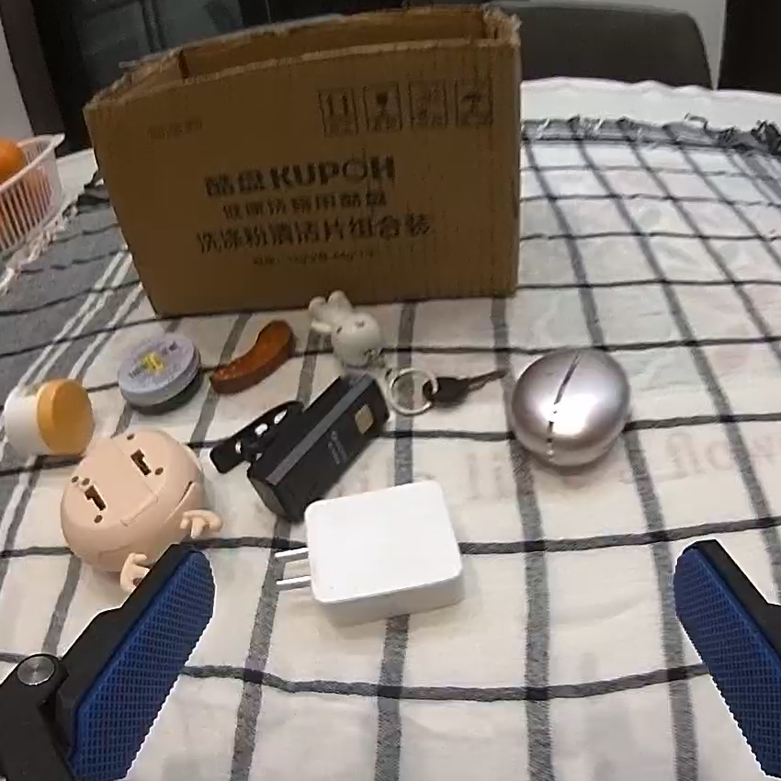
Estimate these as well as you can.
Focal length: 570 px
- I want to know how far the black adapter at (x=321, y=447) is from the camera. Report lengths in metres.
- 0.231 metres.
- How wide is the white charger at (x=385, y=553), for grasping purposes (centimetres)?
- 5.4 centimetres.
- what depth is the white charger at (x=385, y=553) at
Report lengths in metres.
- 0.194 metres.
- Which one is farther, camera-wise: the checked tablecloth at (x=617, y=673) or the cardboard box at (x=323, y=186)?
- The cardboard box.
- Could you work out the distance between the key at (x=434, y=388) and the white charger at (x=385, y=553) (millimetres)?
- 103 millimetres.
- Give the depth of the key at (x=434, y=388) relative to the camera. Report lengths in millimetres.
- 277 millimetres.
